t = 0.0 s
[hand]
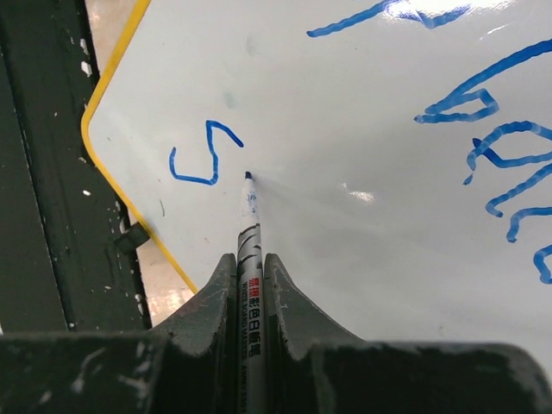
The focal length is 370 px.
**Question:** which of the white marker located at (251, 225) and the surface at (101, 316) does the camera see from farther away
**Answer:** Of the white marker located at (251, 225) and the surface at (101, 316), the one farther from the camera is the surface at (101, 316).

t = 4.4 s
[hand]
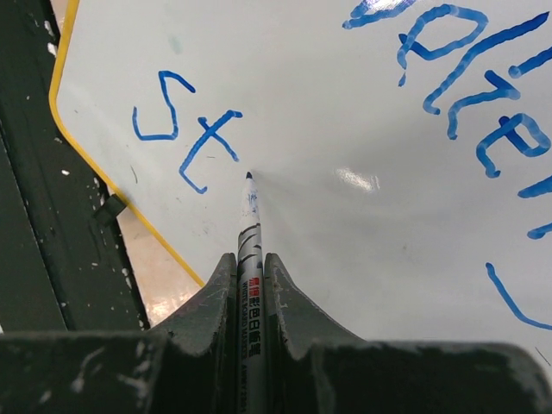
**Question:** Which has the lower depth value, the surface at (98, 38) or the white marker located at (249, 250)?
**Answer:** Comparing how far the surface at (98, 38) and the white marker located at (249, 250) are from the camera, the nearer is the white marker located at (249, 250).

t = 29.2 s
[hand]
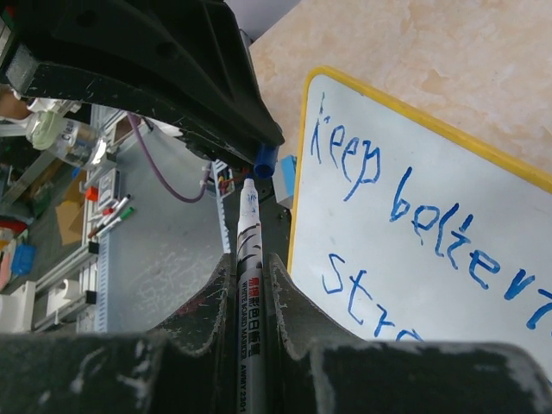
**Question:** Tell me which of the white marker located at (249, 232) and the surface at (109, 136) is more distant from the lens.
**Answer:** For the white marker located at (249, 232) versus the surface at (109, 136), the deeper object is the surface at (109, 136).

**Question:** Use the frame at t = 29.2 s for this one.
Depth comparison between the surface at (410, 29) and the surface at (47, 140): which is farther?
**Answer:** Of the surface at (410, 29) and the surface at (47, 140), the more remote from the camera is the surface at (47, 140).

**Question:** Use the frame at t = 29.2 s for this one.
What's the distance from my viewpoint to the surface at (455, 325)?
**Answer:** The range from the camera to the surface at (455, 325) is 24.7 centimetres.

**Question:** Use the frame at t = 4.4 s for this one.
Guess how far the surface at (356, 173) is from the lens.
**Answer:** The estimated depth of the surface at (356, 173) from the camera is 16.7 centimetres.

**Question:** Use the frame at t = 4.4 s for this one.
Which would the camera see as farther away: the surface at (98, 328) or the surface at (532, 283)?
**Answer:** Of the surface at (98, 328) and the surface at (532, 283), the one sitting further away is the surface at (98, 328).

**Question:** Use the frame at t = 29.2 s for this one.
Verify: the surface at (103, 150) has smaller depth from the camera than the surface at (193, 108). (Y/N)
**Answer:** N

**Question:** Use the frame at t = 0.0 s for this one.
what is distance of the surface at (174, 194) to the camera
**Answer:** The surface at (174, 194) sits 23.2 centimetres from the camera.

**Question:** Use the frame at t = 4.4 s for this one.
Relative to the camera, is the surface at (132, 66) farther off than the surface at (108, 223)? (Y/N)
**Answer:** N

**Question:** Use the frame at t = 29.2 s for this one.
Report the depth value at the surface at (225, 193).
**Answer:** The camera sees the surface at (225, 193) at a depth of 63.7 centimetres.

